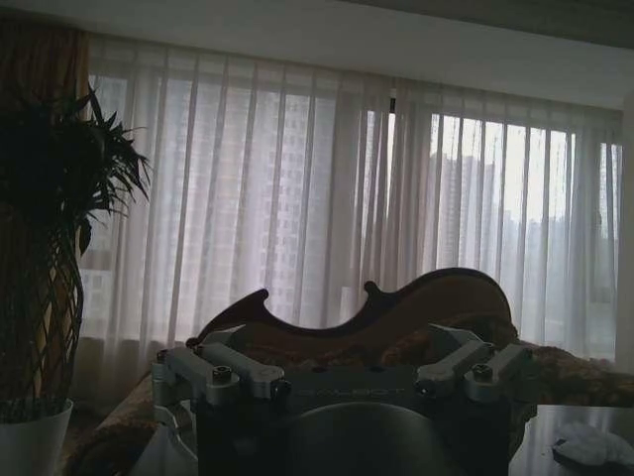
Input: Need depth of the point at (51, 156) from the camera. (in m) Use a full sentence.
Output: The range from the camera to the point at (51, 156) is 1.59 metres.
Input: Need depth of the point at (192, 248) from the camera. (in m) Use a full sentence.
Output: The range from the camera to the point at (192, 248) is 2.46 metres.
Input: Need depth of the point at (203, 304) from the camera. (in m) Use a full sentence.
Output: The range from the camera to the point at (203, 304) is 2.46 metres.
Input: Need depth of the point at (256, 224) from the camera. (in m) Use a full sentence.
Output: The range from the camera to the point at (256, 224) is 2.52 metres.
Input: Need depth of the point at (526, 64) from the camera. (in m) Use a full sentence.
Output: The range from the camera to the point at (526, 64) is 2.19 metres.
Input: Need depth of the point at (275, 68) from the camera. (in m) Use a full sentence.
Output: The range from the camera to the point at (275, 68) is 2.58 metres.
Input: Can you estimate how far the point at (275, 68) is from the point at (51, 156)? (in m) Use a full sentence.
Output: Going straight from the point at (51, 156) to the point at (275, 68) covers 1.51 metres.
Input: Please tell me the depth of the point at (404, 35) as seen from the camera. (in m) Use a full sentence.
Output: The depth at the point at (404, 35) is 1.99 metres.
